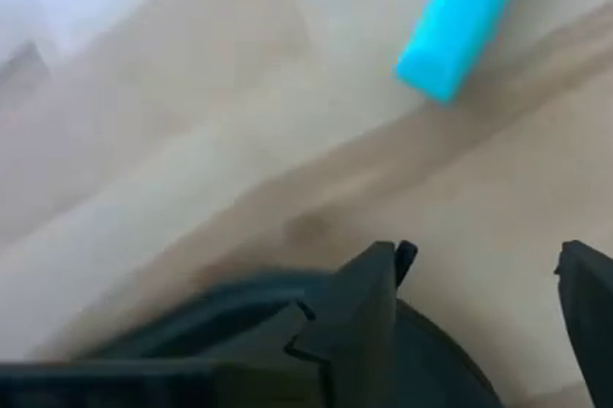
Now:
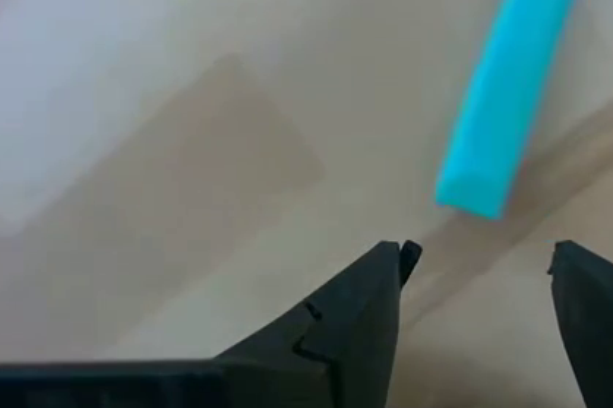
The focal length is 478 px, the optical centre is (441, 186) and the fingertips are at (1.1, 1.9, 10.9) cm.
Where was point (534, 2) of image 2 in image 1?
out of view
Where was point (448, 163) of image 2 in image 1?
[412, 41]
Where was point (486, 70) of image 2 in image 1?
out of view
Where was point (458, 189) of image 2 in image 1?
[414, 68]
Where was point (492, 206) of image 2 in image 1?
[442, 88]
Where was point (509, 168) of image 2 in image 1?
[464, 54]
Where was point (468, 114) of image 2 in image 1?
out of view
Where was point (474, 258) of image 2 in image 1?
[436, 152]
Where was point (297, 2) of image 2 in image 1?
out of view
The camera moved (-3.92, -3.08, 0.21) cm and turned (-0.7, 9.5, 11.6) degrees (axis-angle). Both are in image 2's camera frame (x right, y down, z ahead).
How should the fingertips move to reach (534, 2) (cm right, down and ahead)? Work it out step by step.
Match in image 1: out of view, so can't triangulate
Depth by eye: about 11.7 cm
Right of the camera = (x - centre x) * depth / focal length = (534 - 441) * 11.7 / 478 = 2.3 cm
Down from the camera = (y - centre y) * depth / focal length = (2 - 186) * 11.7 / 478 = -4.5 cm
Offset = (right, down, depth) - fingertips = (2.3, -4.5, 11.7) - (1.1, 1.9, 10.9) = (1.2, -6.4, 0.8) cm
Between the fingers? no
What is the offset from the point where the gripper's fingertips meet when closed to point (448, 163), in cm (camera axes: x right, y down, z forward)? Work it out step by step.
Match in image 1: (412, 41)
Lens distortion: small
With the camera's turn undone = (412, 41) rotated by (0.7, -9.5, -11.6) degrees = (301, 48)
Parallax in x = 301 - 448 = -147 px
Pixels from centre = 301 - 441 = -140 px
Depth = (focal length * move right - pixels from centre * move ahead) / parallax = (478 * (-3.92) - (-140) * 0.21) / (-147) = (-1873.76 - (-29.4)) / (-147) = -1844.36 / (-147) = 12.5 cm
Right of the camera = (x - centre x) * depth / focal length = (448 - 441) * 12.5 / 478 = 0.2 cm
Down from the camera = (y - centre y) * depth / focal length = (163 - 186) * 12.5 / 478 = -0.6 cm
Offset = (right, down, depth) - fingertips = (0.2, -0.6, 12.5) - (1.1, 1.9, 10.9) = (-0.9, -2.5, 1.6) cm
Between the fingers? no
